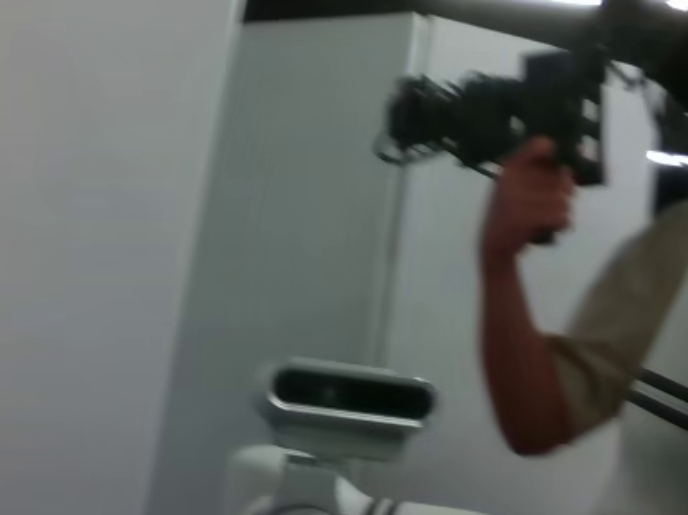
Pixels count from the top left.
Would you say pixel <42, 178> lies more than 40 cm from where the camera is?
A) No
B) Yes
B)
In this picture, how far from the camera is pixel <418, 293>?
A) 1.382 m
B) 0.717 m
A)
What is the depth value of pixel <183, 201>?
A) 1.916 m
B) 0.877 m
B)
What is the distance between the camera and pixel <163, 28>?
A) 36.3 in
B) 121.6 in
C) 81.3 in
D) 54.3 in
A)
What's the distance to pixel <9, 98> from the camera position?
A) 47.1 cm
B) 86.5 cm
B)
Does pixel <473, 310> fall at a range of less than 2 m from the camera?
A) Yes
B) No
A)
